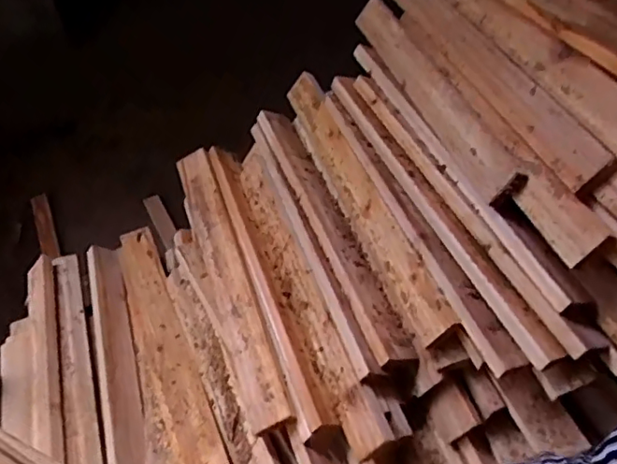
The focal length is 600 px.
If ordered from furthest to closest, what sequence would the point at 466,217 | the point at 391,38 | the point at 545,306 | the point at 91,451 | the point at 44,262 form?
the point at 44,262 > the point at 391,38 > the point at 91,451 > the point at 466,217 > the point at 545,306

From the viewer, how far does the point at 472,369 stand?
27.10 inches

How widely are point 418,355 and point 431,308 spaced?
0.240ft

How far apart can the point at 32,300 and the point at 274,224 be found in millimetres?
471

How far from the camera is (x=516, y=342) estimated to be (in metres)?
0.634

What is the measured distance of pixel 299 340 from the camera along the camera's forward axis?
30.27 inches

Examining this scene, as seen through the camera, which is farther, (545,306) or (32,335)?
(32,335)

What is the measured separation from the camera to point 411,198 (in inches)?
29.65

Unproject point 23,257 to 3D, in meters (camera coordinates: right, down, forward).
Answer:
(-0.936, 0.084, 1.971)

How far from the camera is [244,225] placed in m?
0.894

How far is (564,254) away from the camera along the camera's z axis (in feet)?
2.010

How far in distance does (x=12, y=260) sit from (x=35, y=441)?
1266 millimetres

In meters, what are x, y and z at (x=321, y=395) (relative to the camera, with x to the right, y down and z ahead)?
(0.015, 0.196, 0.722)

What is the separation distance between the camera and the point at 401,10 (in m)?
0.932

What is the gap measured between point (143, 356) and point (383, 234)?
0.418 metres

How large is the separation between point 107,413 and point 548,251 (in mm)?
613

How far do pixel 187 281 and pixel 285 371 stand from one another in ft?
0.804

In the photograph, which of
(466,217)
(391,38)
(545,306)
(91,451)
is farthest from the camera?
(391,38)

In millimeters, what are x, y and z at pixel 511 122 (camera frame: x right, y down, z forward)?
(235, -127, 693)

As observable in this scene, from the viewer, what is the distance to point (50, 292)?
102.1cm

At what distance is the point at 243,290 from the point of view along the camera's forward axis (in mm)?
824

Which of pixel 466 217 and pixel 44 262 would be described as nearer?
pixel 466 217

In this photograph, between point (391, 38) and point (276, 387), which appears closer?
point (276, 387)
